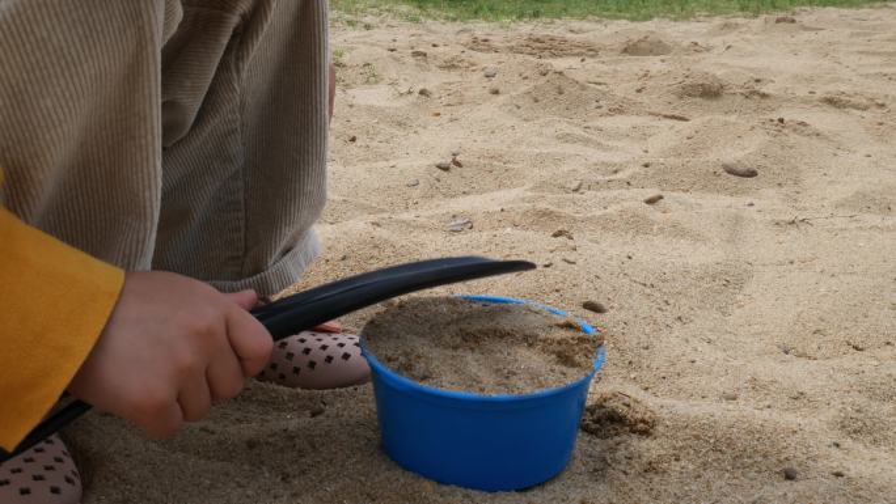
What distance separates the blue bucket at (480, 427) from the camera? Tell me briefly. The estimated depth of the blue bucket at (480, 427) from the camera is 88.4 cm.
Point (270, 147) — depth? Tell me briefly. From the lens, point (270, 147) is about 99.2 cm away.
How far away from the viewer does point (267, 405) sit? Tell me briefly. Point (267, 405) lies at roughly 102.0 cm from the camera.
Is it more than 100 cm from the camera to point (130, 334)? No
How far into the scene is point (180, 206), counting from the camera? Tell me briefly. The camera is separated from point (180, 206) by 98.3 cm.
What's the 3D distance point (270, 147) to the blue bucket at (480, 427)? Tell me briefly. As the crow flies, point (270, 147) to the blue bucket at (480, 427) is 24.6 cm.
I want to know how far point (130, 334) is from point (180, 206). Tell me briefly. Between point (130, 334) and point (180, 206), the distance is 22.6 cm.
